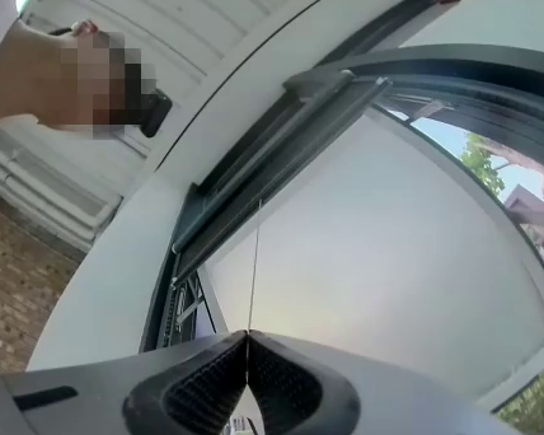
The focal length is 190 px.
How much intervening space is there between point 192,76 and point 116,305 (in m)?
1.480

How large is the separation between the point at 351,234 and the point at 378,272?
11.0cm

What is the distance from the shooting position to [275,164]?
556 mm

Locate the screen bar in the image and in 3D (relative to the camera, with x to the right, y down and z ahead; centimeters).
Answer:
[276, 138], at (1.6, -23.3, 55.2)

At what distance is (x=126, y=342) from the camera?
0.350 m

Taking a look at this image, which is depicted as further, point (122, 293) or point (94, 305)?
point (122, 293)

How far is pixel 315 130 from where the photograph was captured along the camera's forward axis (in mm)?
510

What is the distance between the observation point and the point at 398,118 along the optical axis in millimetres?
437

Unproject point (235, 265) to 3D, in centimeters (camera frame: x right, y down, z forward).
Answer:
(-12.1, 16.1, 62.6)

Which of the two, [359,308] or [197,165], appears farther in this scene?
[197,165]

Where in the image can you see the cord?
[254, 266]

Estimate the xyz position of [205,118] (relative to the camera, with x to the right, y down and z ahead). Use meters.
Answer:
(-0.400, -0.623, 1.098)

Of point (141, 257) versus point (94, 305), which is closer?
point (94, 305)

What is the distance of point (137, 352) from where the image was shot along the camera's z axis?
35.4 centimetres

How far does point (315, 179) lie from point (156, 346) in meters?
0.630

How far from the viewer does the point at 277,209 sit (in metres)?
0.610

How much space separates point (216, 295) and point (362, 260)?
48.3cm

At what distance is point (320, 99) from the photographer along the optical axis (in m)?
0.505

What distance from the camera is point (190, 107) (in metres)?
1.101
